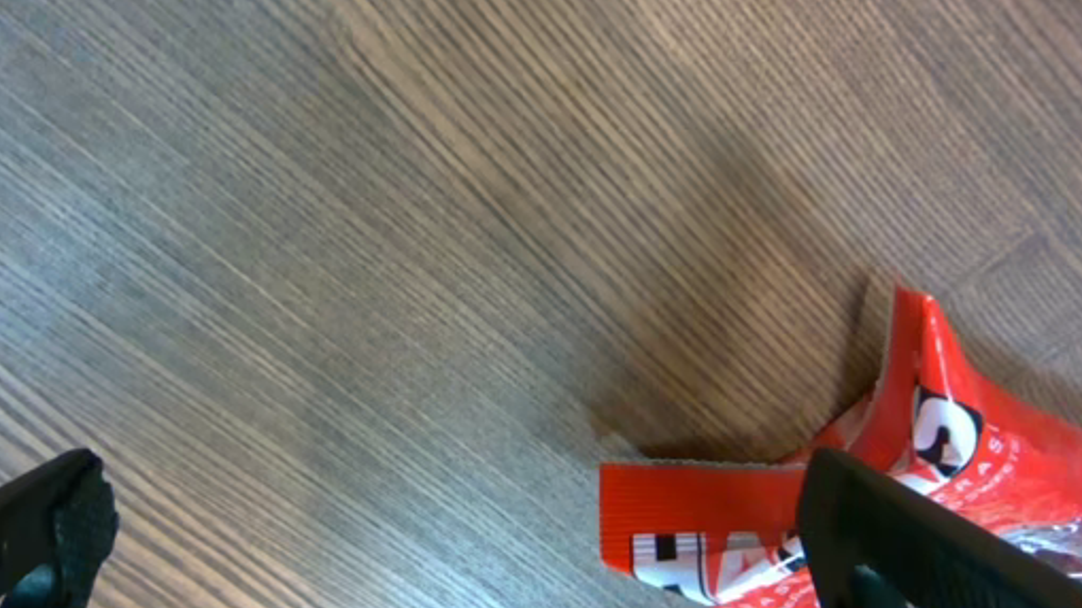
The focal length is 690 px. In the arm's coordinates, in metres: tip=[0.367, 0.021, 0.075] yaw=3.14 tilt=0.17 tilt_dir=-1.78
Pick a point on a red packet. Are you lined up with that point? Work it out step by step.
Red packet: at (991, 456)
Spot straight below the gripper: (441, 275)
Offset right in the picture ≈ 0.136 m
Offset up in the picture ≈ -0.037 m
Picture right, in the arm's axes = (cos(yaw), sin(yaw)) = (cos(3.14), sin(3.14)) = (-1.000, 0.002)
Picture up, in the arm's axes = (-sin(yaw), cos(yaw)) = (-0.002, -1.000)
Move = offset right · picture right + offset up · picture up = 0.136 · (-1.000, 0.002) + (-0.037) · (-0.002, -1.000) = (-0.136, 0.037) m
Goal = tip + move = (0.367, 0.021) + (-0.136, 0.037) = (0.231, 0.058) m
Length of the move = √((-0.136)² + 0.037²) = 0.141 m
Lined up (within 0.02 m)? 0.141 ≥ 0.02, so no
